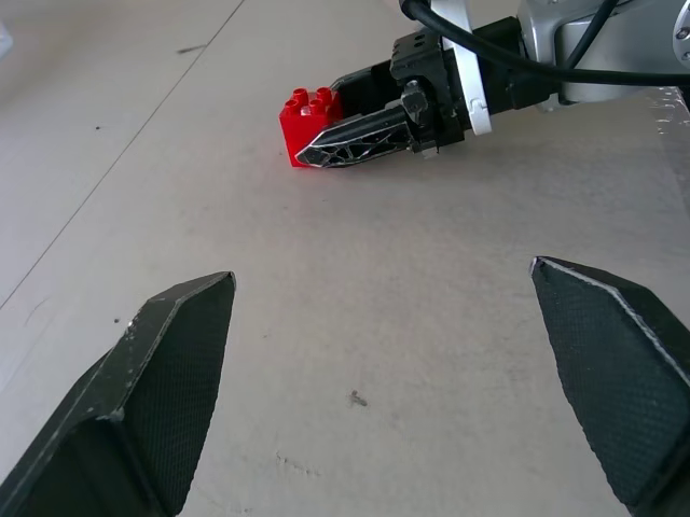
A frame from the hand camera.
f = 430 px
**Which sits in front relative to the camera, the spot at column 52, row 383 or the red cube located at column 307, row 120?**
spot at column 52, row 383

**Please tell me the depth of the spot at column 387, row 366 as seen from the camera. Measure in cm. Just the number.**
19.1

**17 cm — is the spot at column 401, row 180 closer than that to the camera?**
Nope

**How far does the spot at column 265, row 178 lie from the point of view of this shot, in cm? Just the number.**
27.6

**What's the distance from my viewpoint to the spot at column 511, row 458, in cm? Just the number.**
16.1

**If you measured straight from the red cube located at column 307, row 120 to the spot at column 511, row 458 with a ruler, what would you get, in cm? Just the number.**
20.0

